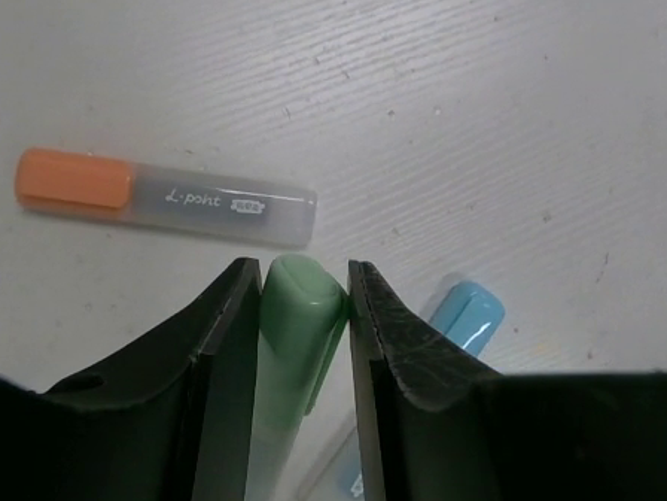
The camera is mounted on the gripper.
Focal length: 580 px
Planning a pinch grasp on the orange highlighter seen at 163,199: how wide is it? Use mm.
24 mm or so.
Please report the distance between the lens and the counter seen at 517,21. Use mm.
About 257 mm from the camera.
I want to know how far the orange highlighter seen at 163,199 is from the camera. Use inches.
Roughly 8.9 in.
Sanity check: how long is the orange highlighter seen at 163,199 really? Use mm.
116 mm end to end.
